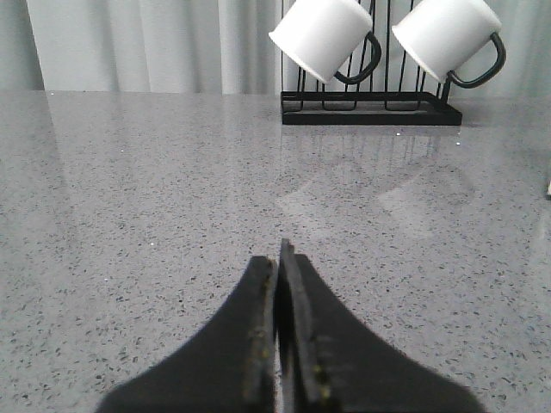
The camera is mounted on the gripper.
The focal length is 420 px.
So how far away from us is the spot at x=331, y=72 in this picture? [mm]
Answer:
Approximately 494 mm.
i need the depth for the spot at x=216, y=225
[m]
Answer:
Looks like 0.307 m.
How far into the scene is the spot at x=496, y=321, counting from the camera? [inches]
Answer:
Roughly 8.7 in from the viewpoint.
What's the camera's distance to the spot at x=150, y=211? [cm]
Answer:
Close to 32.7 cm.
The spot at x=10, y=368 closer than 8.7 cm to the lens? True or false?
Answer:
false
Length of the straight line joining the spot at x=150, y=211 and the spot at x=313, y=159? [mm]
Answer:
They're about 178 mm apart.
